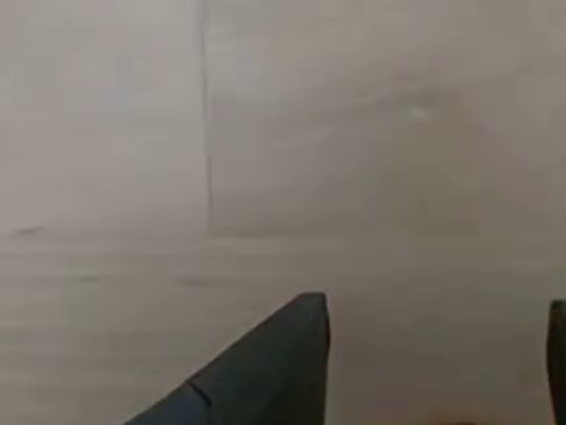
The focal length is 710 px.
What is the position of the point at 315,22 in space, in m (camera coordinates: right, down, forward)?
(0.005, -0.030, 0.111)

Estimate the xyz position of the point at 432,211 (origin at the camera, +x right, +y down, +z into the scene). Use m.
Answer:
(0.024, 0.000, 0.112)

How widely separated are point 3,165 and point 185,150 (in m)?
0.030

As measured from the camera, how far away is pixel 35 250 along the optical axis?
0.404 feet

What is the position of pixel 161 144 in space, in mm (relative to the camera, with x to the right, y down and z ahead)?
(-19, -11, 118)

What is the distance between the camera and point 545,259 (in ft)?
0.361

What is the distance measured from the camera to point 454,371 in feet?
0.376

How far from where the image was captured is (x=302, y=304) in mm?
101

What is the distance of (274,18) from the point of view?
0.112 meters

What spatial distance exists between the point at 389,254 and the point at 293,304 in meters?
0.021

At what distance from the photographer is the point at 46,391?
0.126 metres

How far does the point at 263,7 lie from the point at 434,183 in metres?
0.039

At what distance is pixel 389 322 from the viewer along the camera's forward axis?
11.5 centimetres

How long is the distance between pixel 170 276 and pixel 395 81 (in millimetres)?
49

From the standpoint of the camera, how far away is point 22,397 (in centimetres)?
12.7

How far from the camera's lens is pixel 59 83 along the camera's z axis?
119mm

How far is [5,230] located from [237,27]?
0.168ft
